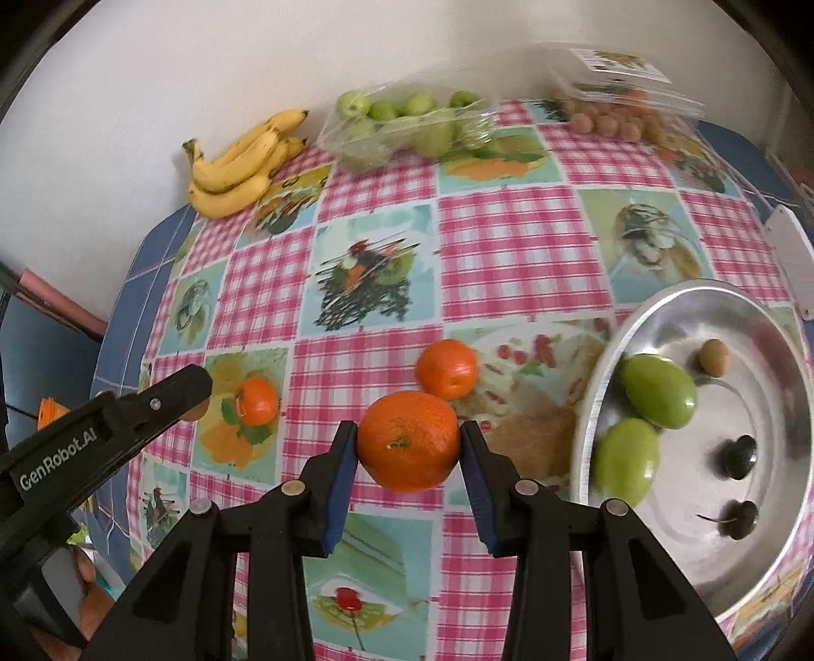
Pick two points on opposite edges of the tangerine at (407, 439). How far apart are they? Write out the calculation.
Physical span ≈ 3.7 cm
Edges: (401, 391), (414, 492)
Apparent span = sqrt((414 - 401)^2 + (492 - 391)^2) = 102 px
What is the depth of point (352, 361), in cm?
22.1
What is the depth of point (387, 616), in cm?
14.8
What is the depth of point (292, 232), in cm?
29.4
